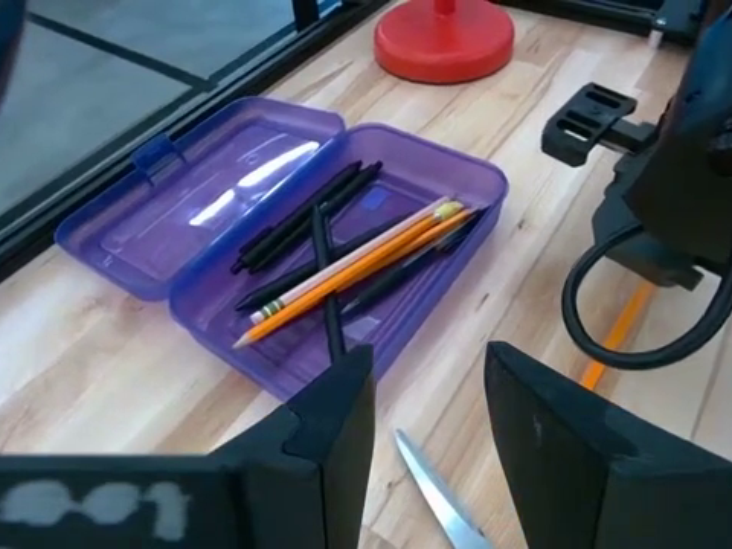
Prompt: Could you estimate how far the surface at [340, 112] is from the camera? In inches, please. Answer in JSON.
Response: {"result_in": 18.6}

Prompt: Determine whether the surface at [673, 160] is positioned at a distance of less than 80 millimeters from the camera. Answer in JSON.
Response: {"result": false}

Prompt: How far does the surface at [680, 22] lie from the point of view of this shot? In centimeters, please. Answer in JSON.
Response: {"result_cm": 48.5}

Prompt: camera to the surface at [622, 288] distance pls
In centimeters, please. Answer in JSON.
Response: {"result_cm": 32.0}

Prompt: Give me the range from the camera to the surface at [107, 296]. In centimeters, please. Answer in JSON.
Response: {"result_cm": 35.7}

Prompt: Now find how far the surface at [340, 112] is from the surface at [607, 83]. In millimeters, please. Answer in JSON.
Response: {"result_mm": 261}

